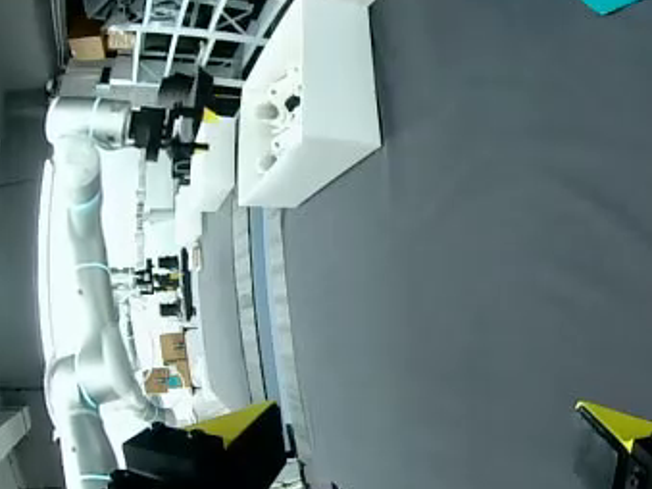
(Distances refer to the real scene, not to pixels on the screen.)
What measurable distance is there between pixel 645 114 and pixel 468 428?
42.8cm

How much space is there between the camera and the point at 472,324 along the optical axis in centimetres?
46.2

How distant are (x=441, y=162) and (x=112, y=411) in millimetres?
1573

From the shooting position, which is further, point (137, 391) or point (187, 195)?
point (187, 195)

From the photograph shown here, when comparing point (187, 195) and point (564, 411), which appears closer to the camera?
point (564, 411)

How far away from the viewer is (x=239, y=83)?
385.3cm

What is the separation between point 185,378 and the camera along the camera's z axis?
4272 millimetres

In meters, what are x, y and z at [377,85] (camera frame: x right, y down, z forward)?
(0.078, -0.271, 0.651)

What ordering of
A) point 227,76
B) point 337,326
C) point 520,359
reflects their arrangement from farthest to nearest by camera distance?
point 227,76 → point 337,326 → point 520,359

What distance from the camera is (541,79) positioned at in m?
0.362

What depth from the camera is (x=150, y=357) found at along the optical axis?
4188 mm

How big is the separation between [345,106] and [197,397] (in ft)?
14.449

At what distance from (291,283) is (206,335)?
163.7cm

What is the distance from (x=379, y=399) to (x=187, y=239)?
2374 mm

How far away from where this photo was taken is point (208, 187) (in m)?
1.675

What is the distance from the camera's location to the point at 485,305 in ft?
1.448

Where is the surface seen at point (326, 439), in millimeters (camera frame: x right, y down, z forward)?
(-19, 456, 878)

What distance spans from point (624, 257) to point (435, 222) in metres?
0.267

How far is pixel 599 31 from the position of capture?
292 mm

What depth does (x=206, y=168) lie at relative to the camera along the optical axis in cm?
163.4

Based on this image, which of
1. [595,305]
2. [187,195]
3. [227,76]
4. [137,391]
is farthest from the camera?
[227,76]

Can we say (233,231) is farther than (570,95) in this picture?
Yes

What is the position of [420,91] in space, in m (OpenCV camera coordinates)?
(0.128, -0.225, 0.549)
